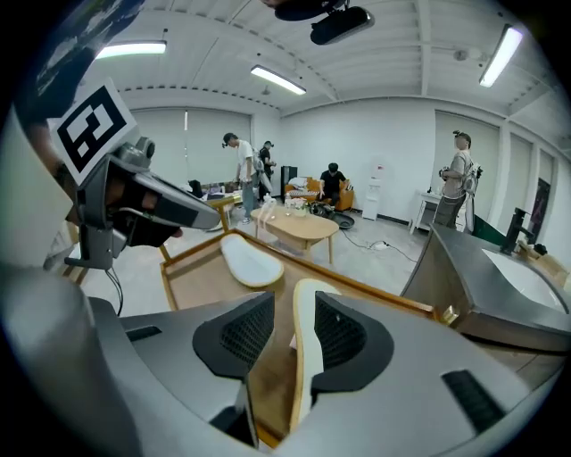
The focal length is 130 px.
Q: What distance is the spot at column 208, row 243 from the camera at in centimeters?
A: 43 cm.
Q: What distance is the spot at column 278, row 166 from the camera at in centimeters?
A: 398 cm.
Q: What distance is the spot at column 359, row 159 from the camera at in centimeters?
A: 263 cm.
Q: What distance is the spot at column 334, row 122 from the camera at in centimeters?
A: 269 cm.
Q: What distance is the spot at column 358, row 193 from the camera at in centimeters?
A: 290 cm.
